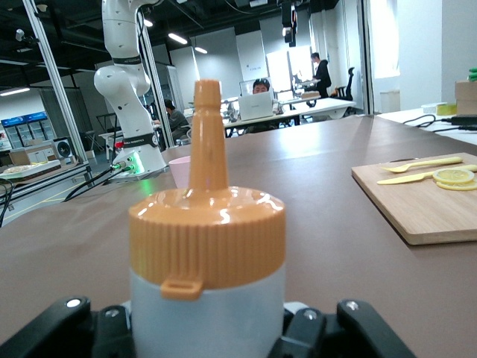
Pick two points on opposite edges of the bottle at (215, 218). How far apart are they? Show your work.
True size ≈ 4.9 cm
Endpoints: (130, 218), (285, 218)
Size in pixels = 285 - 130 = 155 px
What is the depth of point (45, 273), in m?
0.459
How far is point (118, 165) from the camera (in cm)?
106.1
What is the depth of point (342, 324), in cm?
10.7
